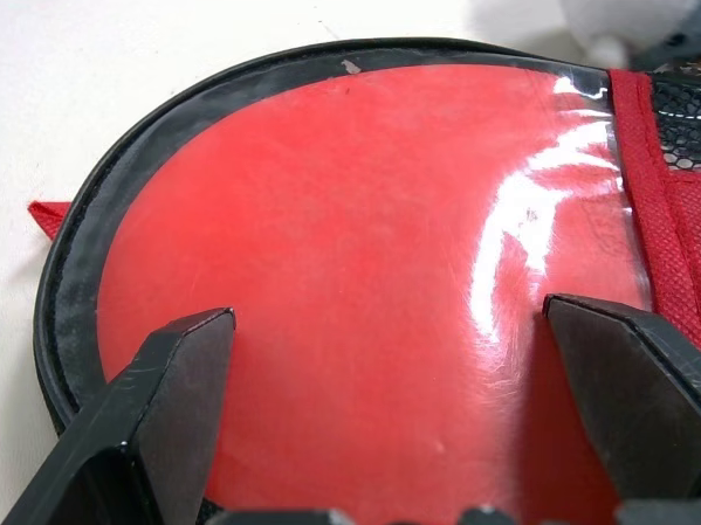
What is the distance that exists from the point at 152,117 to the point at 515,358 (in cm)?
12.6

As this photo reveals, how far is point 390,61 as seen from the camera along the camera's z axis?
0.16 meters

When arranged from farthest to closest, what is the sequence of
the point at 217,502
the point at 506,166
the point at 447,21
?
1. the point at 447,21
2. the point at 506,166
3. the point at 217,502

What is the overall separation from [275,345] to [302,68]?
0.330 ft

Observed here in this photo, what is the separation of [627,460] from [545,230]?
0.195 feet

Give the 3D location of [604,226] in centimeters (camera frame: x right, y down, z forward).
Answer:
(6.4, -0.9, 11.7)

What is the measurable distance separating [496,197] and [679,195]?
5.0cm

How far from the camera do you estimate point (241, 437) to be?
0.09 metres

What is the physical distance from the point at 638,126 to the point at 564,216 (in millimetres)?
45

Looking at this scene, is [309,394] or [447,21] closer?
[309,394]

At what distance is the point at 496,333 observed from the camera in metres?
0.10

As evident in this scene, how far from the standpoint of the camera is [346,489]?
89 millimetres

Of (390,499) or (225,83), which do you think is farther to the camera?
(225,83)

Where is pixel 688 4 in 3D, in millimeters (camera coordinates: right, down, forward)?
(111, -85, 152)

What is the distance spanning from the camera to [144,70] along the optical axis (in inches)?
8.32

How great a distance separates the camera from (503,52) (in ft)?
0.51

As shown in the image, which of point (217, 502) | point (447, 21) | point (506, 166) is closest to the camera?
point (217, 502)

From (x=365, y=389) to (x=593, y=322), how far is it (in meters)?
0.05

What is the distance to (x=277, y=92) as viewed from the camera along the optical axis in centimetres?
15.2

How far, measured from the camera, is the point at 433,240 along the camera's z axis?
118 mm

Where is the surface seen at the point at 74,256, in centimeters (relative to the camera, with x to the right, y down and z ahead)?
(-7.2, -0.2, 11.7)

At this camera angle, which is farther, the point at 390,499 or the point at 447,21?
the point at 447,21

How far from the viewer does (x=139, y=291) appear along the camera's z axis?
4.42 inches
